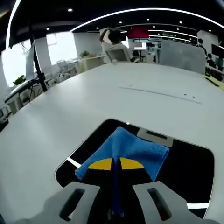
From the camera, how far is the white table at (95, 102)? Approx. 28.4 cm.
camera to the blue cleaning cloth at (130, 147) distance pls Approx. 11.9 cm.
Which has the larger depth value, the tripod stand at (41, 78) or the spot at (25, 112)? The tripod stand at (41, 78).
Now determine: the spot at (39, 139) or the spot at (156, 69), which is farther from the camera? The spot at (156, 69).
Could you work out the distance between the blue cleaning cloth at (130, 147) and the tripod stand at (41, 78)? Approx. 78.9 cm.
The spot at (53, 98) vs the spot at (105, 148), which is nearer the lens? The spot at (105, 148).
